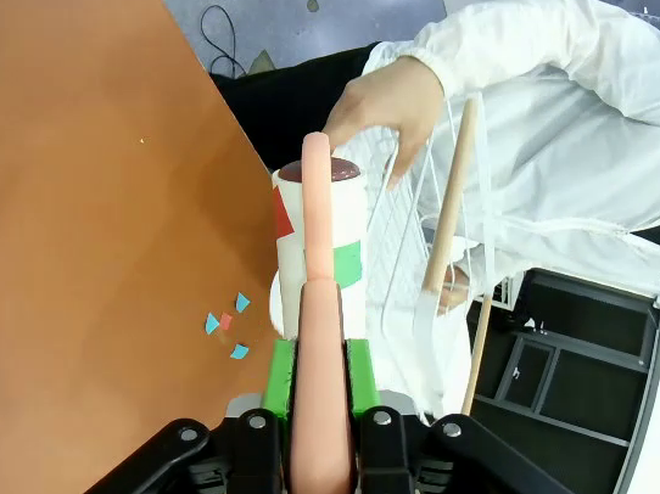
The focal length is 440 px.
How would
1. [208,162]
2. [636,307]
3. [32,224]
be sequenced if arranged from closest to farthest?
[32,224] → [208,162] → [636,307]

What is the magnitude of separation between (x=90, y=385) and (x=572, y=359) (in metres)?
5.228

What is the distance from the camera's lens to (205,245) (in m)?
0.534

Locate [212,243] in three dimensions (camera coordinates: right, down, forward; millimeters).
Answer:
(-148, -4, 543)

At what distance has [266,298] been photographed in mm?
663

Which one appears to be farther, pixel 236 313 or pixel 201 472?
pixel 236 313

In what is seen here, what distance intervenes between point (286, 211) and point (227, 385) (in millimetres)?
525

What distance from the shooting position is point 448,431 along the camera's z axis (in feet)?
0.336

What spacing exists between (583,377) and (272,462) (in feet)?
17.369

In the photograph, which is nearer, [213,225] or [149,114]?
[149,114]

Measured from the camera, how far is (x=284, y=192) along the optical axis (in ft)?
0.567

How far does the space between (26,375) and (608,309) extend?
5.688m

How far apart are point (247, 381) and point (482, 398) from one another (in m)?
4.764

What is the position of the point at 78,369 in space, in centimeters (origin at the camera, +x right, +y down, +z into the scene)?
(-27.0, 13.2, 40.9)

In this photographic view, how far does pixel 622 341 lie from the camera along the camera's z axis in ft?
14.087

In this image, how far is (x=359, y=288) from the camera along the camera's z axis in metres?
0.197

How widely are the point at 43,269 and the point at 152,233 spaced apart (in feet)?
0.441

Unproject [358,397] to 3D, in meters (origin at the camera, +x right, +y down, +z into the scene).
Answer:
(0.008, 0.042, 0.119)

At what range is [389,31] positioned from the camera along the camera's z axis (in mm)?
2410

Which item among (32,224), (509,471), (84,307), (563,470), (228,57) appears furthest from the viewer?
(563,470)

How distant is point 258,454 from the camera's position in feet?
0.305

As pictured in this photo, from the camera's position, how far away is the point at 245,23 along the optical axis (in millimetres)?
1509

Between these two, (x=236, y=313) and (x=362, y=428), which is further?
(x=236, y=313)
